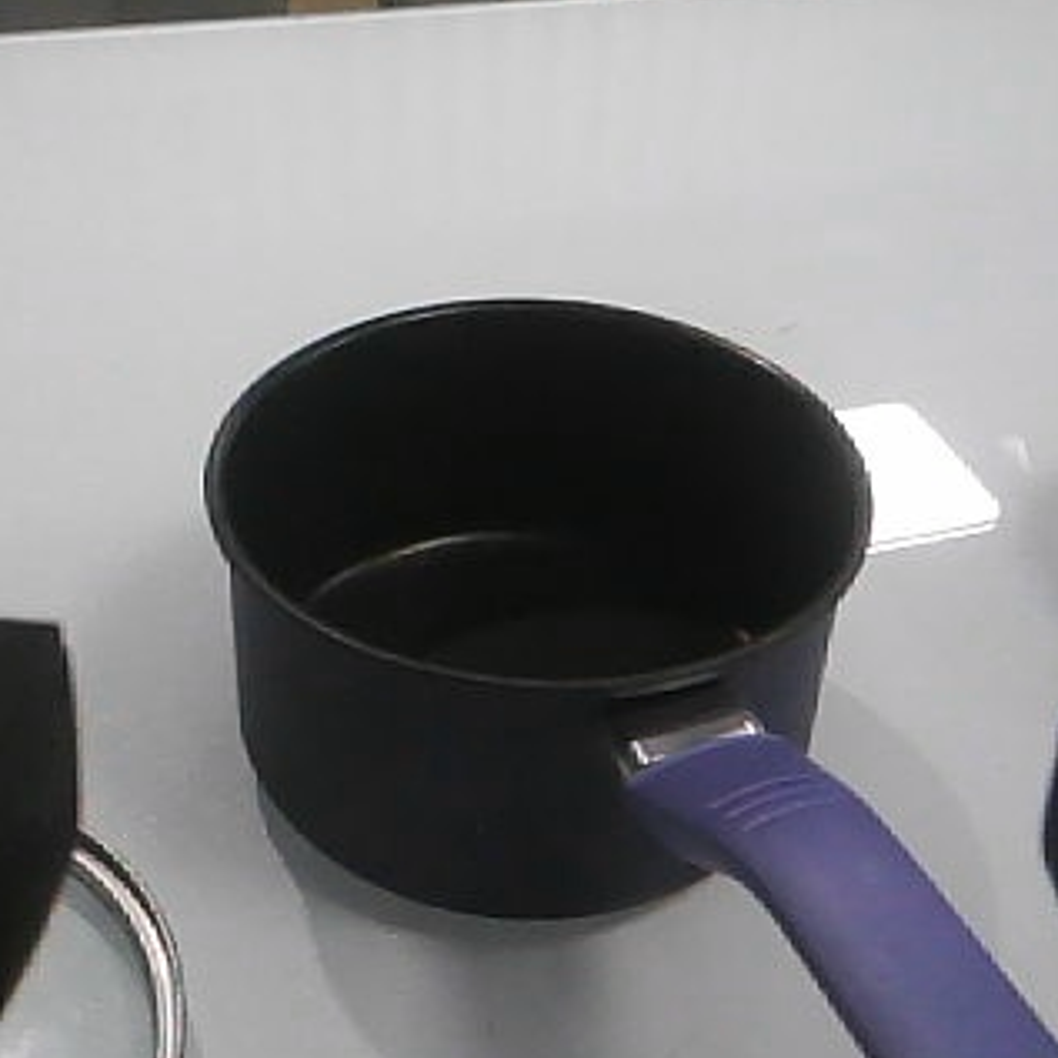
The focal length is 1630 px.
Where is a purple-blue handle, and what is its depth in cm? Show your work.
Location: (892, 972)
Edges: (845, 1026), (965, 925)
Span in the image = sqrt((965 - 845)**2 + (1026 - 925)**2) = 157 px
Actual span ~ 2.9 cm
Distance = focal length * actual span / span in the image = 1630 * 2.9 / 157 = 30.1 cm
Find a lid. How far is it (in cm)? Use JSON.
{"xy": [111, 1036], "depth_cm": 37.3}
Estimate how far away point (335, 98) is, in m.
0.840
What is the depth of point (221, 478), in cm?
41.1
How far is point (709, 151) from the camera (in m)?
0.810
